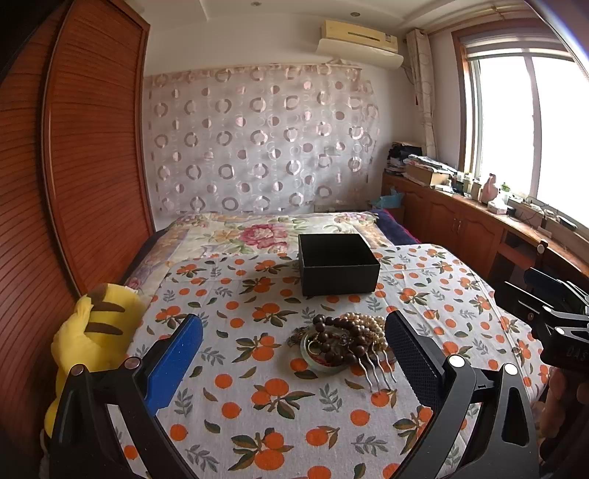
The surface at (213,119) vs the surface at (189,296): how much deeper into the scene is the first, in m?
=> 1.38 m.
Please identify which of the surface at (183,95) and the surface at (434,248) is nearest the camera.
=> The surface at (434,248).
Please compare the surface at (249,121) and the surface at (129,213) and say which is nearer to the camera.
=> The surface at (129,213).
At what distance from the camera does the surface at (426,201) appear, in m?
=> 1.60 m.
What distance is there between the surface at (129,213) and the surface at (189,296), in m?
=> 0.92 m.
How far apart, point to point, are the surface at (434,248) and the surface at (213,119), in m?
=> 2.04 m.
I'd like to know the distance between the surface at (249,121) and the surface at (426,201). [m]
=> 1.70 m.
